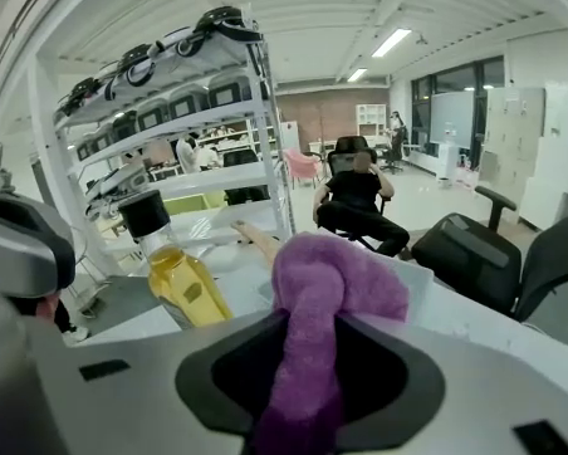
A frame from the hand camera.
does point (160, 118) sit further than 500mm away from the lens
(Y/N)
Y
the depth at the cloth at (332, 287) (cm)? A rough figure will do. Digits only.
10
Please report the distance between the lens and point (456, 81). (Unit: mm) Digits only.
2305
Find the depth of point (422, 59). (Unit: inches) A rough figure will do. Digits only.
108
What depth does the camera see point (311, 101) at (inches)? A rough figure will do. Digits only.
189
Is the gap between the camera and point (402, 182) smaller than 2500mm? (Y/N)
N
